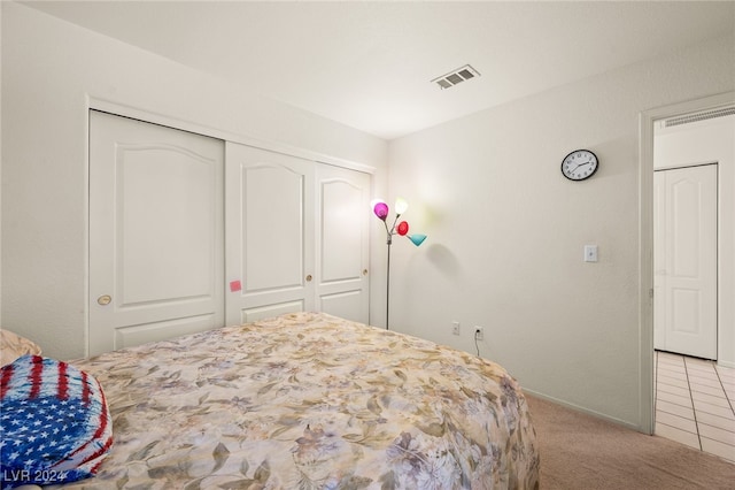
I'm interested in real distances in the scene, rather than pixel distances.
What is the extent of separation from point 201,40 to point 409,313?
289cm

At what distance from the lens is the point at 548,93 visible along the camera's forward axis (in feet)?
7.83

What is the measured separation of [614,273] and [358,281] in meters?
2.20

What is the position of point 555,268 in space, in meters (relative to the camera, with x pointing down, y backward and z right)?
(0.18, -2.37, 1.46)

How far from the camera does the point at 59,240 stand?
1.65m

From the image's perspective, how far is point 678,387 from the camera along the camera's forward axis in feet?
8.48

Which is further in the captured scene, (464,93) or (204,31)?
(464,93)

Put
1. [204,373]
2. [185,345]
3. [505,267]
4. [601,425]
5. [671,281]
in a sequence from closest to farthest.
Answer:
1. [204,373]
2. [185,345]
3. [601,425]
4. [505,267]
5. [671,281]

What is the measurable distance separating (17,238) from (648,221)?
3610mm

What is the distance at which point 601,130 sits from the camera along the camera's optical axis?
2158 millimetres

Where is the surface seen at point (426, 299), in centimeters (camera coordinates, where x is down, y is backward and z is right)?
(57, -319, 62)

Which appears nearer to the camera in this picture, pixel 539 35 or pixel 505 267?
pixel 539 35

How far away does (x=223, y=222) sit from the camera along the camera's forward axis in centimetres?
230

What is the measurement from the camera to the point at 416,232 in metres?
3.27

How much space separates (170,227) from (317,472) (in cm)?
191

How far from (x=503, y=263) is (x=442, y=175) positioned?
1.04m

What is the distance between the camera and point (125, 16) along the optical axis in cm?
165

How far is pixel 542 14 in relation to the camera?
161cm

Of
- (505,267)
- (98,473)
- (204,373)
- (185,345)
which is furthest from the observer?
(505,267)

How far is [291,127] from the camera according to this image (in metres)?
2.65

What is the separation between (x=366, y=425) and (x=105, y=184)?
1997 mm

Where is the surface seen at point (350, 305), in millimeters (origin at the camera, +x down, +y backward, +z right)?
(645, -3264, -178)

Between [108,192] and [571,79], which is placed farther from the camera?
[571,79]
